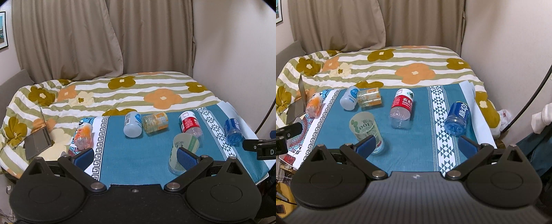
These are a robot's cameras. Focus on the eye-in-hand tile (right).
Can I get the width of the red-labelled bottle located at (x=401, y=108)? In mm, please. Approximately 61 millimeters
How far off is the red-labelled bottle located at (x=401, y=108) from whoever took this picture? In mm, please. Approximately 362 millimeters
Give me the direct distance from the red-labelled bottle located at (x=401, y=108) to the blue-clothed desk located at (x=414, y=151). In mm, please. Approximately 125 millimeters
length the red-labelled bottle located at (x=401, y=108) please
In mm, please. Approximately 131 millimeters
